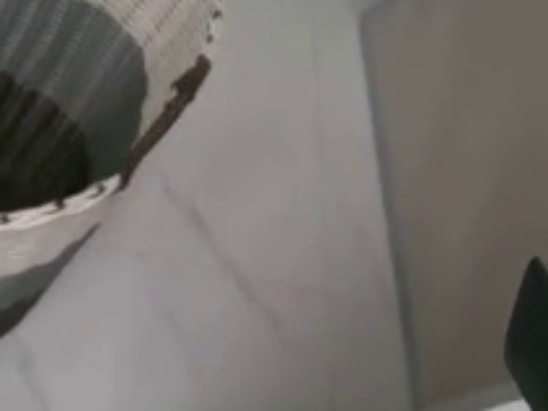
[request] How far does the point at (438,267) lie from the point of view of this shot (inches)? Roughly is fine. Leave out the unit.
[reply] 54
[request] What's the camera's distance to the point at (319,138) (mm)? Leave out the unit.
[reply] 1494
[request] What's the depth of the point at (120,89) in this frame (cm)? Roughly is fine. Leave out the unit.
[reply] 99
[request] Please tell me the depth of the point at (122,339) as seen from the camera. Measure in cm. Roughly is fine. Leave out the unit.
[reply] 112
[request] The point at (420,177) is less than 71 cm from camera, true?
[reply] No
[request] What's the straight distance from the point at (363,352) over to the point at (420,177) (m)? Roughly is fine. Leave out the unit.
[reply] 0.32
